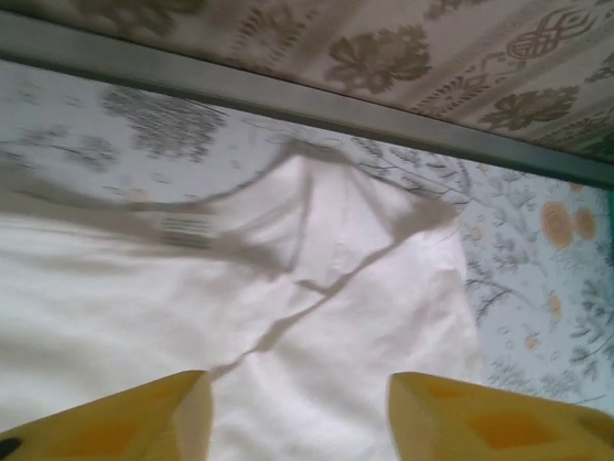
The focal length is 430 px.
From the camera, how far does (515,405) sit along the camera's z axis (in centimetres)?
7.1

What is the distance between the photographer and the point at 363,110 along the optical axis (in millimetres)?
290

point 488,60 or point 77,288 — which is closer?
point 77,288

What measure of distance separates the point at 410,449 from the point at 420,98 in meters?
0.261

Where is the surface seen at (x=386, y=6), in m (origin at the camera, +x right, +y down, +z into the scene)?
(0.040, -0.112, 0.213)

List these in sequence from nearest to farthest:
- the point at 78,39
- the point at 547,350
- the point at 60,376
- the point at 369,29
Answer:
the point at 60,376 → the point at 78,39 → the point at 369,29 → the point at 547,350

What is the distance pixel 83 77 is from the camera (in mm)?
203

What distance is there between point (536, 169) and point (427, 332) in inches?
7.93

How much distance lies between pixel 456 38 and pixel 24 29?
219mm

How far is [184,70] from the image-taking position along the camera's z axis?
23.0 centimetres

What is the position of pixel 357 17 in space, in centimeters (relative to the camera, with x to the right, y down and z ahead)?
(2.6, -11.0, 22.1)

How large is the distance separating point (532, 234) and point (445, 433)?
0.975 feet

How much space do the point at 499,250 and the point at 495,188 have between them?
4.8 cm

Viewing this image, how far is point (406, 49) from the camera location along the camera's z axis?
0.811 feet

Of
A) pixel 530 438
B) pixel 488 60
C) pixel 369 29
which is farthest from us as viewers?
pixel 488 60

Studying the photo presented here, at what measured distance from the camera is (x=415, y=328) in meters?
0.262

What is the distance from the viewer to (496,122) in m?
0.342

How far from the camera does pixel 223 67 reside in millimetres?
246

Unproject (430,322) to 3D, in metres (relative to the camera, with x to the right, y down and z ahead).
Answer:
(0.077, 0.058, 0.268)

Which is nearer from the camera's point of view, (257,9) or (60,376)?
(60,376)

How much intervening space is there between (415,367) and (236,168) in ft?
0.514

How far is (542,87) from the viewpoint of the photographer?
29.1 centimetres

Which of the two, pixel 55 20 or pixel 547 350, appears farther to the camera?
pixel 547 350
